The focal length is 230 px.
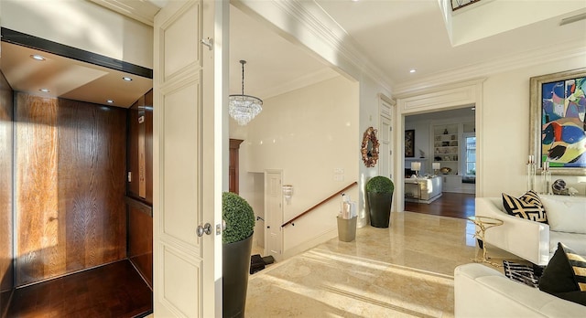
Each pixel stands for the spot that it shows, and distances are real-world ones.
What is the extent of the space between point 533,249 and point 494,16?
3206mm

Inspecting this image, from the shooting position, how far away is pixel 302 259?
114 inches

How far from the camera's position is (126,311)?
2.25 m

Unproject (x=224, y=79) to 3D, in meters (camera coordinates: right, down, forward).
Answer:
(-0.50, -0.59, 1.68)

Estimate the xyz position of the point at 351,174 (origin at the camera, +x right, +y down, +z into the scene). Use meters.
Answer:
(1.07, 0.28, 4.23)

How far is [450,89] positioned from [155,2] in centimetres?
518

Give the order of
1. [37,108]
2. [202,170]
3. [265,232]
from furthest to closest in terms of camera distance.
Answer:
1. [265,232]
2. [37,108]
3. [202,170]

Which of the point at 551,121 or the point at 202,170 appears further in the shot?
the point at 551,121

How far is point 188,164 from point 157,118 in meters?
0.66

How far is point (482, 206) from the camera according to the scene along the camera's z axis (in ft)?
10.0

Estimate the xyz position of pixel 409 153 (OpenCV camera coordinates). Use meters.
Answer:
(5.21, -0.22, 10.26)

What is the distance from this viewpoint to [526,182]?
3875 mm

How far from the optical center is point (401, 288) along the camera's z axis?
7.27 ft

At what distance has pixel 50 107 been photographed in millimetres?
2730

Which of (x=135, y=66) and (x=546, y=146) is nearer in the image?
(x=135, y=66)

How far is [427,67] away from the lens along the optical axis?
172 inches

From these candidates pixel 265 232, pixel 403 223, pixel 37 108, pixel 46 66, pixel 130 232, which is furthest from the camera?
pixel 265 232

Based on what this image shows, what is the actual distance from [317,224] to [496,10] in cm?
451

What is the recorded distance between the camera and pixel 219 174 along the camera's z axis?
1.44 metres

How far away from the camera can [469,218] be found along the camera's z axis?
9.62 feet

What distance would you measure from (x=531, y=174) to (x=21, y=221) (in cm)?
708

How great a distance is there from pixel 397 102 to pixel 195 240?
5420mm
